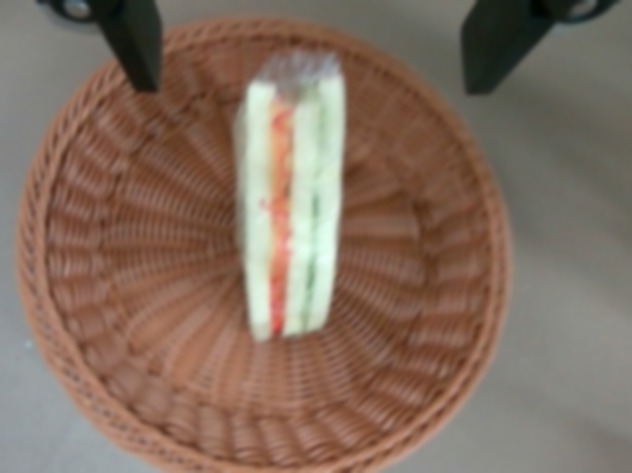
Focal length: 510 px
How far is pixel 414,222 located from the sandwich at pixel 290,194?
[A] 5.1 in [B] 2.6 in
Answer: A
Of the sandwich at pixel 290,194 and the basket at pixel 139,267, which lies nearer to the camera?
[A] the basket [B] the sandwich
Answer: B
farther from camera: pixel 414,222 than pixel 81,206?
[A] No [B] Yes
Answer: B
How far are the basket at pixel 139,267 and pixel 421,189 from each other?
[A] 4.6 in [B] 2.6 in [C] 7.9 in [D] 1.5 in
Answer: C
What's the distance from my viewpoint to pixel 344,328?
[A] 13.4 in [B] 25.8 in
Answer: A
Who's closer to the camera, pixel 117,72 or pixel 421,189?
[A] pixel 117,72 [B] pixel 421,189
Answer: A
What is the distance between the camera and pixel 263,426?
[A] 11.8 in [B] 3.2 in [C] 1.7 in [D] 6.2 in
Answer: A
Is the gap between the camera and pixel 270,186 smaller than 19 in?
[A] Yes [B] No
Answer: A
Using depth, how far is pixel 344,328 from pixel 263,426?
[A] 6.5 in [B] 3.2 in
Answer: B
